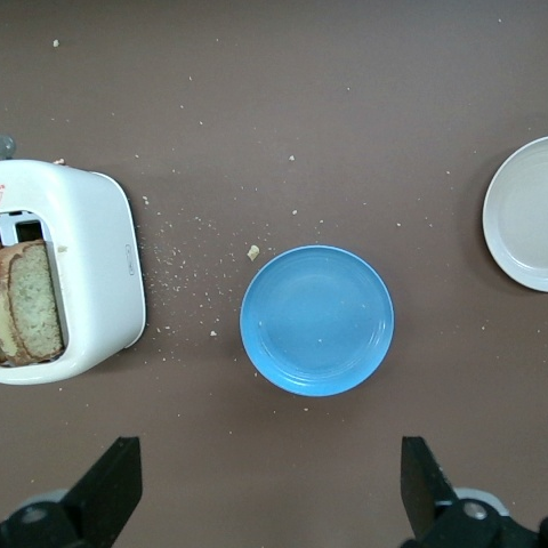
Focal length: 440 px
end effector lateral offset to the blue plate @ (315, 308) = 2.9 cm right
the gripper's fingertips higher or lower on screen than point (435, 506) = higher
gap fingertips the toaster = 39.3 cm
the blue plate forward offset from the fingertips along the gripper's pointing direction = 42.3 cm
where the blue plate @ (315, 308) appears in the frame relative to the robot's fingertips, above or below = above
